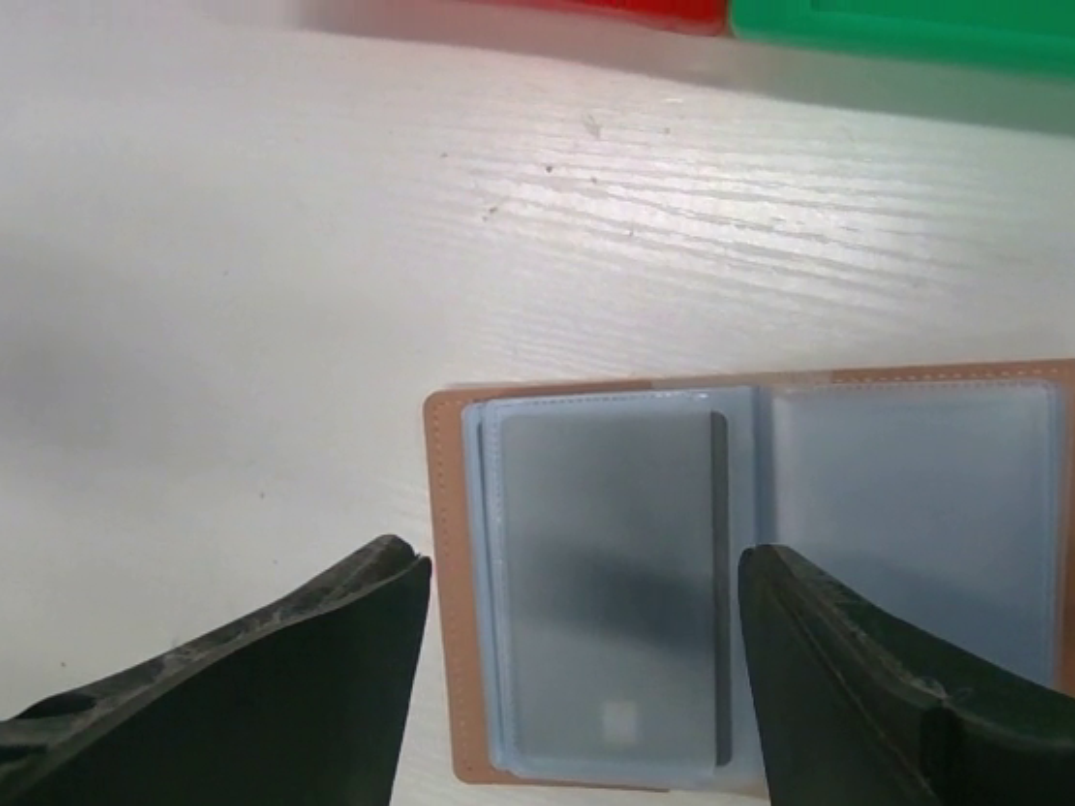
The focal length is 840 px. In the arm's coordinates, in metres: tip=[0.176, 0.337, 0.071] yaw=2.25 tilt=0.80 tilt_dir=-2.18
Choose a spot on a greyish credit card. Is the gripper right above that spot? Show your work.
Greyish credit card: at (595, 524)
Where the gripper would land: (631, 525)
Gap right in the picture: about -0.008 m
Gap up in the picture: about 0.000 m
Picture right, in the arm's axes = (cos(yaw), sin(yaw)) = (cos(2.25), sin(2.25)) = (-0.628, 0.778)
Picture up, in the arm's axes = (-sin(yaw), cos(yaw)) = (-0.778, -0.628)
Move = gap right * picture right + gap up * picture up = -0.008 * (-0.628, 0.778) + 0.000 * (-0.778, -0.628) = (0.005, -0.006) m
Target = tip + move = (0.176, 0.337) + (0.005, -0.006) = (0.181, 0.331) m
Length of the move = sqrt(0.005^2 + (-0.006)^2) = 0.008 m
Lined up (within 0.02 m)? 0.008 < 0.02, so yes
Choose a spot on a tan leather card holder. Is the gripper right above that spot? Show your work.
Tan leather card holder: at (922, 514)
Where the gripper would land: (631, 525)
Gap right in the picture: about 0.061 m
Gap up in the picture: about 0.004 m
Picture right, in the arm's axes = (cos(yaw), sin(yaw)) = (cos(2.25), sin(2.25)) = (-0.628, 0.778)
Picture up, in the arm's axes = (-sin(yaw), cos(yaw)) = (-0.778, -0.628)
Move = gap right * picture right + gap up * picture up = 0.061 * (-0.628, 0.778) + 0.004 * (-0.778, -0.628) = (-0.041, 0.045) m
Target = tip + move = (0.176, 0.337) + (-0.041, 0.045) = (0.135, 0.382) m
Length of the move = sqrt((-0.041)^2 + 0.045^2) = 0.061 m
Lined up (within 0.02 m)? 0.061 >= 0.02, so no
